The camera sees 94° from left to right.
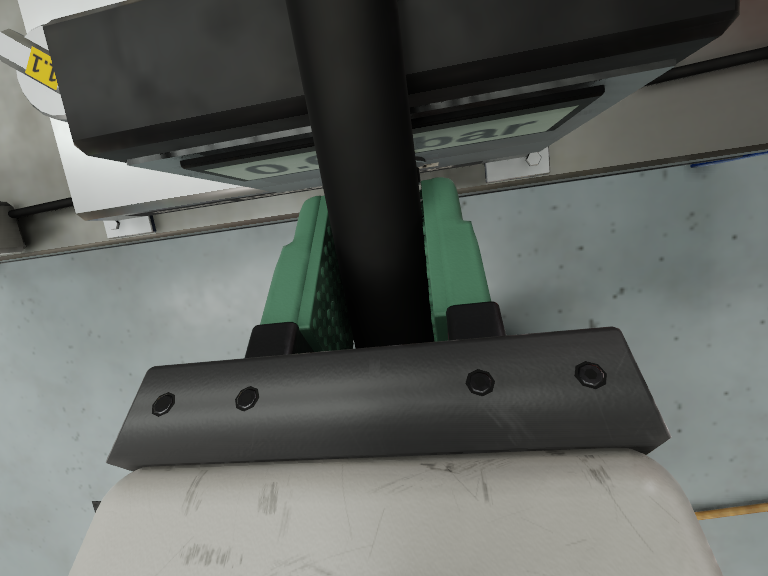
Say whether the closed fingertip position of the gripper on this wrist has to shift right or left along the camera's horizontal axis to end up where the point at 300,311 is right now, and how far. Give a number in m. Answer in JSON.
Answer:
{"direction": "left", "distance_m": 0.021}

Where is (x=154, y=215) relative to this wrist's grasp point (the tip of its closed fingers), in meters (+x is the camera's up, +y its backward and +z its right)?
(0.049, -0.215, -0.221)

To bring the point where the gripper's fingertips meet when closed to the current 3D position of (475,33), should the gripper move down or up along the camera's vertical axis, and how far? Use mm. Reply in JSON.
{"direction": "up", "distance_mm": 48}

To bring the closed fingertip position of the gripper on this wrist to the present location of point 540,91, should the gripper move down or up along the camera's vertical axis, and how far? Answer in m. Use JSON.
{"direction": "up", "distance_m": 0.041}

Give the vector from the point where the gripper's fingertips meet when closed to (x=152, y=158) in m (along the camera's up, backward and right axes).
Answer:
(0.027, -0.002, -0.086)

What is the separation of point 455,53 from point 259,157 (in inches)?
3.08

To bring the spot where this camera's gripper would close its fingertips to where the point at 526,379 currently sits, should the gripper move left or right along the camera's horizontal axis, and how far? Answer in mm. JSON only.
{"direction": "right", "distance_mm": 23}

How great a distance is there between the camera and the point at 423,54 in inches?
3.92

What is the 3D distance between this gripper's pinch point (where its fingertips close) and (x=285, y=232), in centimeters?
114.1

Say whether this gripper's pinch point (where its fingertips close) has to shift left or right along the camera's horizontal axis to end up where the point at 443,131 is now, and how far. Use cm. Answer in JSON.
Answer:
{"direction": "right", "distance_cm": 2.1}

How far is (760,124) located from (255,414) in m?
0.395

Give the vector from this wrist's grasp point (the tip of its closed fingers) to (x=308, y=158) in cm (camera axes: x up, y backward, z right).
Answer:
(3.2, -1.7, -3.1)

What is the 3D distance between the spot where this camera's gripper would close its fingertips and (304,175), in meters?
0.100

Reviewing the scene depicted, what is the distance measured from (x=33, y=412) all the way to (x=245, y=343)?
3.342 ft

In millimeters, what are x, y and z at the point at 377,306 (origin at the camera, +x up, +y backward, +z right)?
(-5, -105, -2)

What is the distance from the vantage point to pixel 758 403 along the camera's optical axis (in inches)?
43.93

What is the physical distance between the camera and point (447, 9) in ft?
0.317

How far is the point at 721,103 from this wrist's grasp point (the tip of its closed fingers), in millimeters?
312

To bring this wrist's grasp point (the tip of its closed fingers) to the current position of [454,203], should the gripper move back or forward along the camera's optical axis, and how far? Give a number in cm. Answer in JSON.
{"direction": "back", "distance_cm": 2.7}

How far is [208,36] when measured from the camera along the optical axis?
4.17 inches
